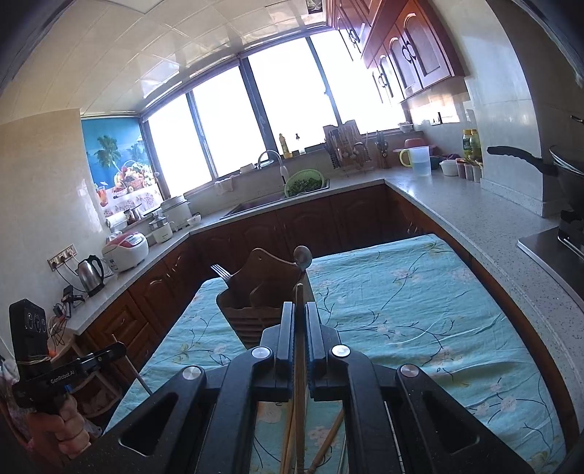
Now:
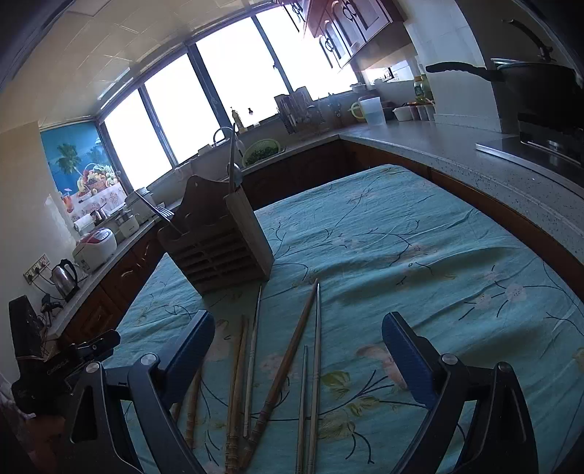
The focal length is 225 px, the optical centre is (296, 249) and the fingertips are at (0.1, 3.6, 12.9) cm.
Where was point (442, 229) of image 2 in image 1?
[471, 334]
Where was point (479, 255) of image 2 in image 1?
[493, 367]
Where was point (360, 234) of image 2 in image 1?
[402, 326]
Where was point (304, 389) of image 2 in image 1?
[343, 456]
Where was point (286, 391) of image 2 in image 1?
[328, 456]
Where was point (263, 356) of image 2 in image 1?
[312, 426]
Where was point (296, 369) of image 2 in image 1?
[338, 441]
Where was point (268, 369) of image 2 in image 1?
[316, 437]
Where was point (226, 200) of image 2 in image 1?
[295, 291]
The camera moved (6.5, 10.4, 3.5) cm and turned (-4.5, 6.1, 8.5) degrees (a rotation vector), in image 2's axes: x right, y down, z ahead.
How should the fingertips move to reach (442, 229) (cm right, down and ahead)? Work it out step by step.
Same point in image 1: (471, 334)
Lens distortion: too large to triangulate
Depth by eye ≈ 26.9 cm
Right of the camera ≈ 20.6 cm
Down from the camera ≈ -2.9 cm
From the fingertips = (right, down, depth) - fingertips = (20.6, -2.9, 26.9) - (0.1, 3.6, 12.9) = (20.5, -6.5, 14.0) cm
If I closed now, would that point be between the fingertips? no
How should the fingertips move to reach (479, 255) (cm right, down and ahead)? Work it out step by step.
Same point in image 1: (493, 367)
Lens distortion: too large to triangulate
Depth by eye ≈ 19.9 cm
Right of the camera ≈ 21.5 cm
Down from the camera ≈ 0.6 cm
From the fingertips = (right, down, depth) - fingertips = (21.5, 0.6, 19.9) - (0.1, 3.6, 12.9) = (21.4, -3.0, 7.0) cm
If I closed now, would that point be between the fingertips? no
